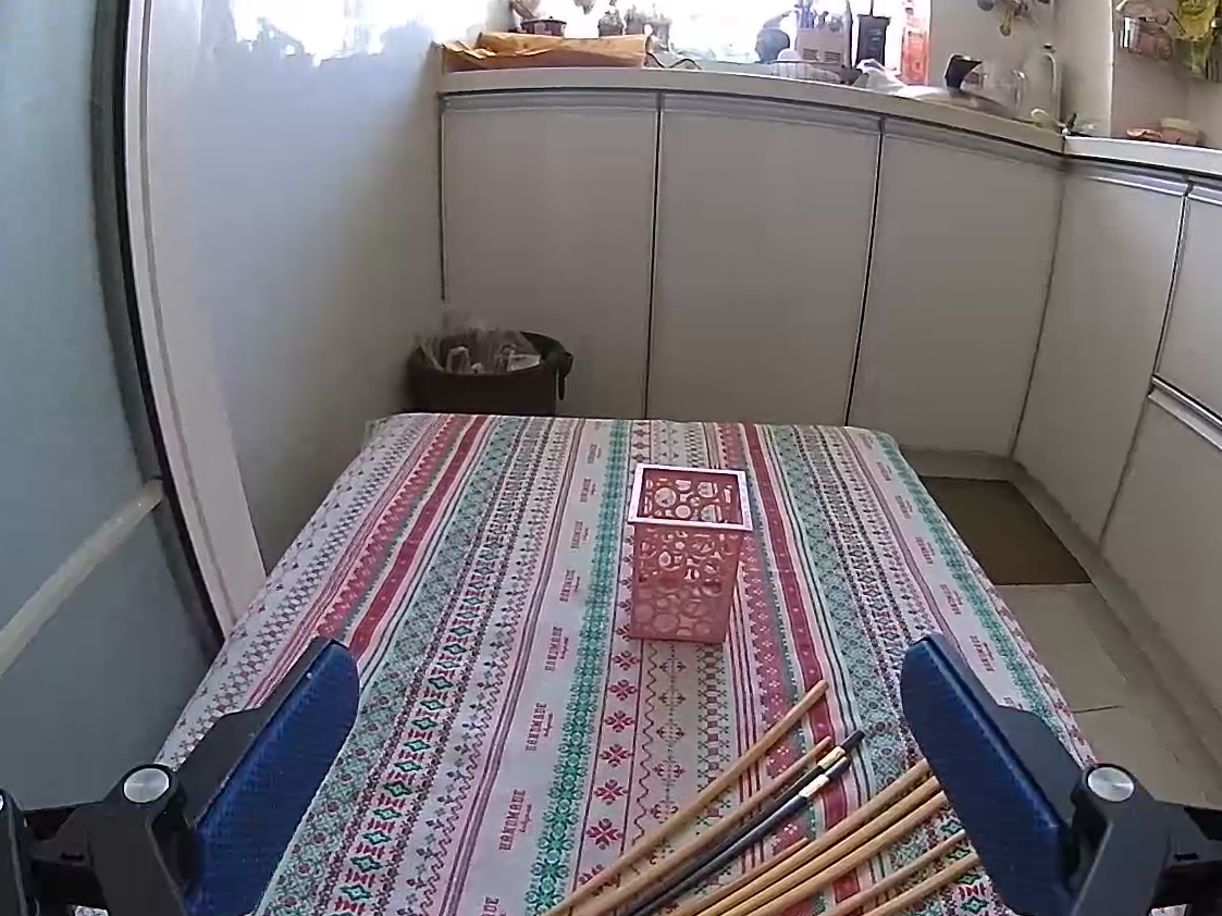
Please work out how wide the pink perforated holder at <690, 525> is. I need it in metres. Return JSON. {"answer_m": 0.068}
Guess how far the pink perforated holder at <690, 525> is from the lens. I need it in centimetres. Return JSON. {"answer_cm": 40.8}
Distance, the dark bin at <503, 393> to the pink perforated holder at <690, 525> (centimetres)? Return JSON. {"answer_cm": 67.3}
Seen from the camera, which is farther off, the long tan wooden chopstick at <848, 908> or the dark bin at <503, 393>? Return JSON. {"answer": "dark bin"}
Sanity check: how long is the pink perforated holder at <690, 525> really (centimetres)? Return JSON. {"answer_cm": 12.0}
